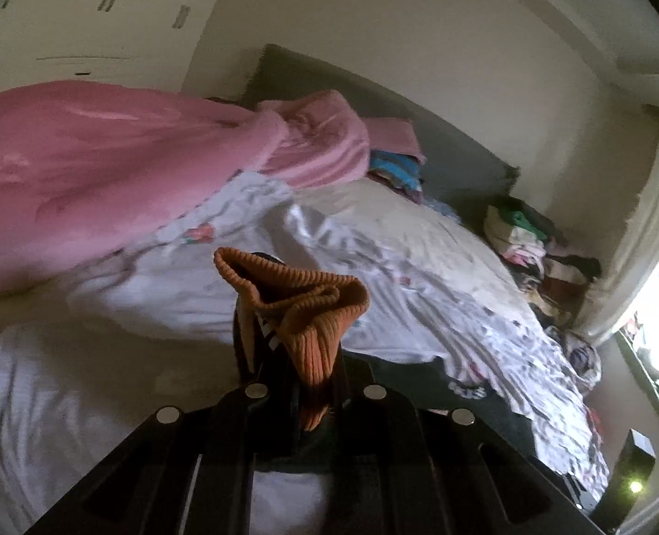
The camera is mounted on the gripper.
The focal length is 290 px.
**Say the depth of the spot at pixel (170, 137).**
46.0 cm from the camera.

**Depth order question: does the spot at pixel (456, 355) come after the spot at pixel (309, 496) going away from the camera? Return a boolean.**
true

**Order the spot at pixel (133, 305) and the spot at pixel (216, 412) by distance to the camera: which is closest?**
The spot at pixel (216, 412), by the look of it.

